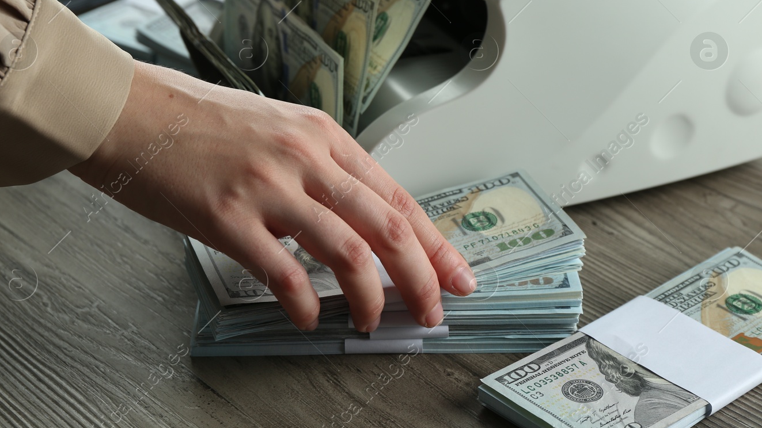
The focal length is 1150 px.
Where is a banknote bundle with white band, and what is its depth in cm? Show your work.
Location: (682, 351)
Edge pixels: (599, 318), (759, 382)
Span in the image = √((759 − 599)² + (382 − 318)²) = 172 px
Real span ≈ 6.2 cm
Depth = focal length × real span ÷ span in the image = 1150 × 6.2 ÷ 172 = 41.5 cm
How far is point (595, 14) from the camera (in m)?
0.454
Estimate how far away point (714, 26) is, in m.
0.473
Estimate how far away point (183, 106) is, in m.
0.389
